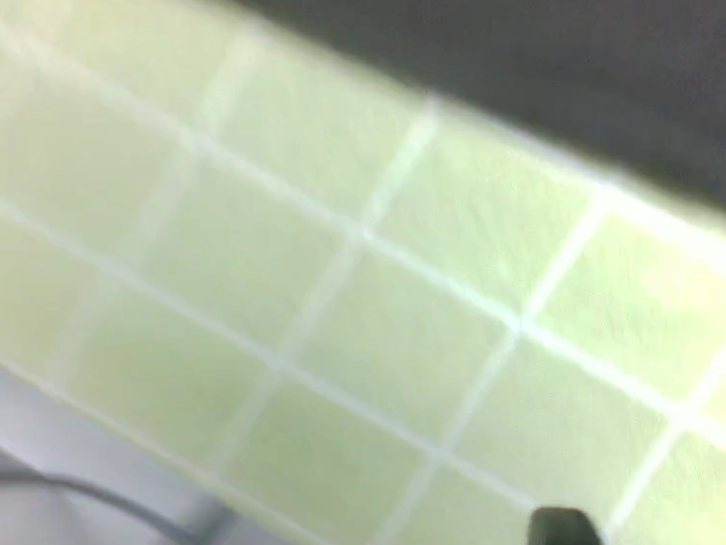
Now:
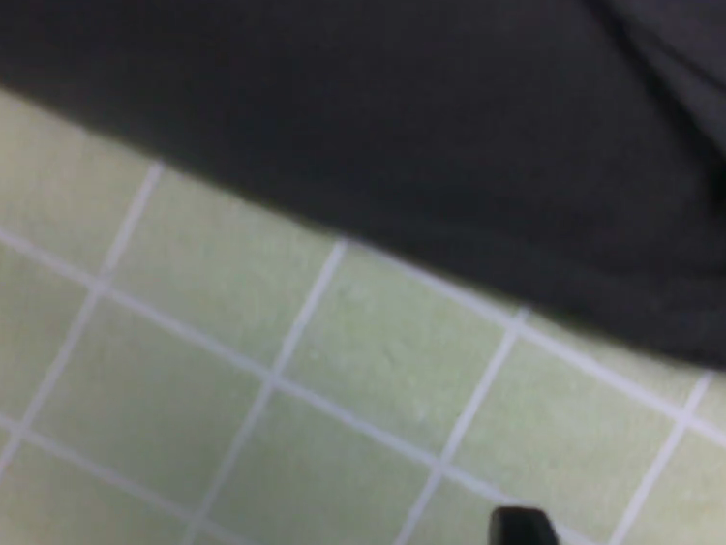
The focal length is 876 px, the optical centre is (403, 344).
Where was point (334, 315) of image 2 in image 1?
[423, 170]
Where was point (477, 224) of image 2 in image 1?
[573, 78]
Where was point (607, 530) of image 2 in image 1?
[683, 394]
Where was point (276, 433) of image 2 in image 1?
[362, 286]
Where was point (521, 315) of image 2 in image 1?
[614, 175]
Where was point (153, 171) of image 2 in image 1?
[247, 18]
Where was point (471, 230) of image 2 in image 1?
[567, 85]
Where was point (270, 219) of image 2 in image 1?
[362, 69]
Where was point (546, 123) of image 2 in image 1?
out of view
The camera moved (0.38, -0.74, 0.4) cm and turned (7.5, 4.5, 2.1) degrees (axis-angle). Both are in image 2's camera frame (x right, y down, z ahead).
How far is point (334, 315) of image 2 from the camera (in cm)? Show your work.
In image 1: (423, 170)
Lens distortion: small
With the camera's turn undone = (423, 170) rotated by (-7.5, -4.5, -2.1) degrees = (350, 287)
Shift in y = 287 − 315 = -28 px
Pixels from centre = 287 − 344 = -57 px
Depth = (focal length × move down − pixels from centre × move ahead) / shift = (876 × (-0.74) − (-57) × 0.4) / (-28) = (-648.24 − (-22.8)) / (-28) = -625.44 / (-28) = 22.3 cm
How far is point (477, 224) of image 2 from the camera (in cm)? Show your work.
In image 1: (573, 78)
Lens distortion: small
With the camera's turn undone = (573, 78) rotated by (-7.5, -4.5, -2.1) degrees = (491, 197)
Shift in y = 197 − 224 = -27 px
Pixels from centre = 197 − 344 = -147 px
Depth = (focal length × move down − pixels from centre × move ahead) / shift = (876 × (-0.74) − (-147) × 0.4) / (-27) = (-648.24 − (-58.8)) / (-27) = -589.44 / (-27) = 21.8 cm
